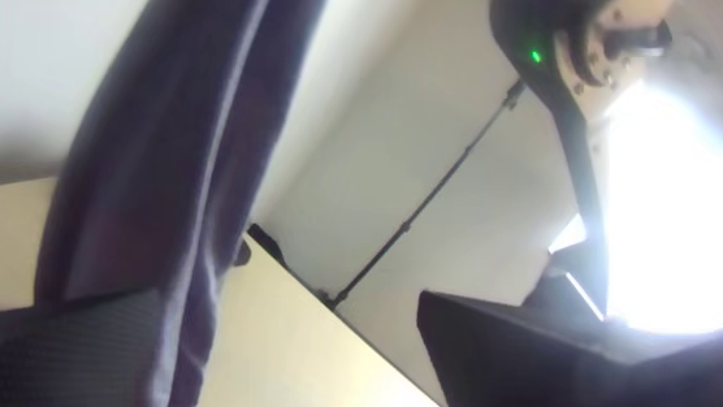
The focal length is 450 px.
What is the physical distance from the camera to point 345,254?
2027mm

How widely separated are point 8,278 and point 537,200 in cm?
183.1

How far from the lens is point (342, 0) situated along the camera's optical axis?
1.22 m

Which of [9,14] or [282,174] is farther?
[282,174]

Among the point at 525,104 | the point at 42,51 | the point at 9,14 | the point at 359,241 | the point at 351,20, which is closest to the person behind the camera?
the point at 9,14

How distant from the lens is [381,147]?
1922 mm

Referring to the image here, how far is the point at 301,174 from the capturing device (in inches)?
79.89

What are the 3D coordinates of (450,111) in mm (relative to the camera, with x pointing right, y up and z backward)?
(380, 380, -1831)

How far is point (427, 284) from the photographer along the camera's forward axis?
1.98 meters

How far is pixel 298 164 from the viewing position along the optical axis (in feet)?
6.37

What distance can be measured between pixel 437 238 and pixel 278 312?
4.370ft

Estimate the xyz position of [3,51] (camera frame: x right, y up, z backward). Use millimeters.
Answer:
(-480, 209, -441)

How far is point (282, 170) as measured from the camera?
1850mm

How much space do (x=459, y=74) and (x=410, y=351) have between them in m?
1.27

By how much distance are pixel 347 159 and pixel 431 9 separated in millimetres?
754

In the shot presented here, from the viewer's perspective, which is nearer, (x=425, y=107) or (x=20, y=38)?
(x=20, y=38)

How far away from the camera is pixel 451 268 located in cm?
194.0
